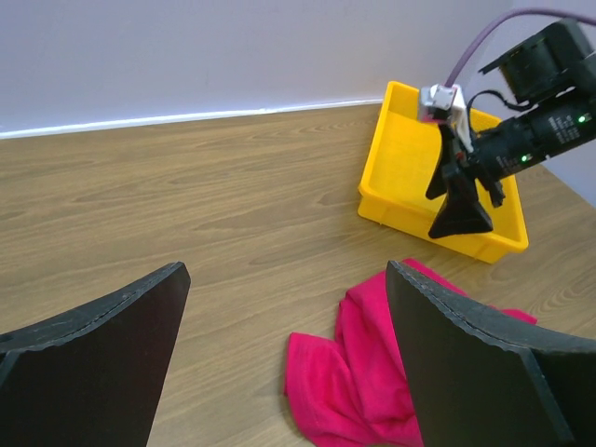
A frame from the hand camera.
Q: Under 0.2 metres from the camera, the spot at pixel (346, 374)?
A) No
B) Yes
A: A) No
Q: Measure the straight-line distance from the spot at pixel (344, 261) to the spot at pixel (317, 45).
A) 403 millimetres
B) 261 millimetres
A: A) 403 millimetres
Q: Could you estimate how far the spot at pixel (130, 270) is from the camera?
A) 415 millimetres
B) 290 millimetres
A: A) 415 millimetres
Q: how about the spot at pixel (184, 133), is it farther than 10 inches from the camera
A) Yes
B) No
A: A) Yes
